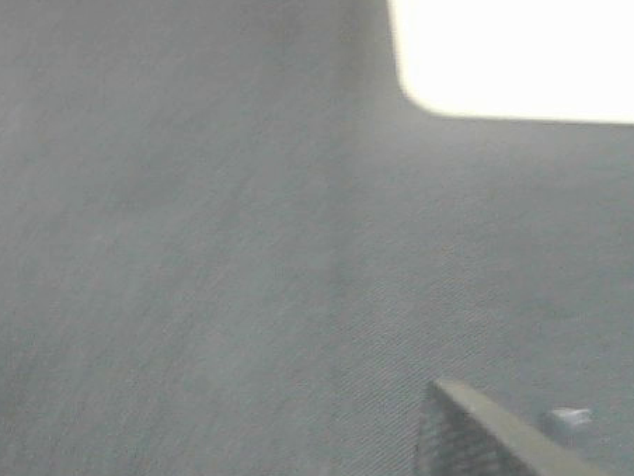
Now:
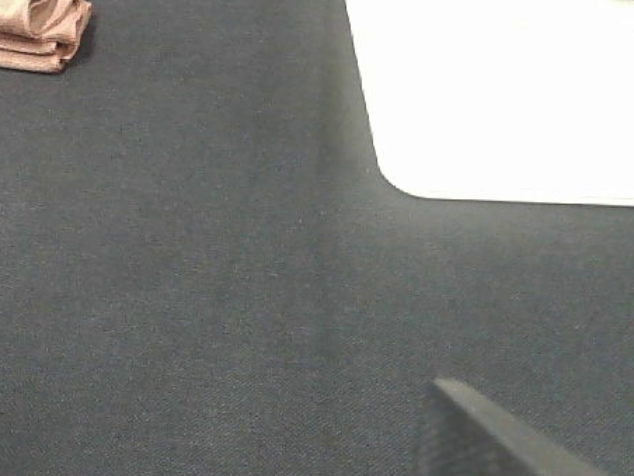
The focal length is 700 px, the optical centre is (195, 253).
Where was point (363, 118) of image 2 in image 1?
[394, 19]
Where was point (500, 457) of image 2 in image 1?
on the gripper
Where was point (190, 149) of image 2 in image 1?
[201, 54]
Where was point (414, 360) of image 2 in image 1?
[432, 292]
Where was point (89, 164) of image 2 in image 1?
[91, 71]
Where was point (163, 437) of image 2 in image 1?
[166, 368]
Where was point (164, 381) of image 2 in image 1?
[168, 310]
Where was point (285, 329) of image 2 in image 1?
[297, 257]
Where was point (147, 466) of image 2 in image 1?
[150, 398]
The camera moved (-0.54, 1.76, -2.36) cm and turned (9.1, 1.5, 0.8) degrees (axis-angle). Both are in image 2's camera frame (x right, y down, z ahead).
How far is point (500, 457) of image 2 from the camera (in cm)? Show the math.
In image 1: it moves with the camera, so can't triangulate
Estimated depth ≈ 9.3 cm
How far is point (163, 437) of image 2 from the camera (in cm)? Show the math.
In image 1: (166, 368)
Lens distortion: small
Without the rotation = (166, 368) rotated by (-9.1, -1.5, -0.8) degrees = (149, 487)
Shift in y = 487 − 437 = 50 px
Pixels from centre = 487 − 253 = 234 px
Depth = (focal length × move down − pixels from centre × move ahead) / shift = (700 × 1.76 − 234 × (-2.36)) / 50 = (1232 − (-552.24)) / 50 = 1784.24 / 50 = 35.7 cm
